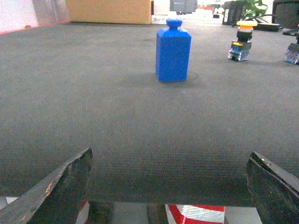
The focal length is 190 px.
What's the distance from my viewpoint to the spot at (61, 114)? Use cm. 22.0 centimetres
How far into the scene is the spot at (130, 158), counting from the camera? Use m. 0.177 metres
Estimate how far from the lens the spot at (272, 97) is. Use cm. 26.6 centimetres
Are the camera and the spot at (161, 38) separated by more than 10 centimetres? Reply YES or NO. YES
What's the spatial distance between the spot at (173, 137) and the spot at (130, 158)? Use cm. 4.7 centimetres
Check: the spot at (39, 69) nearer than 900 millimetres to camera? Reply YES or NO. YES
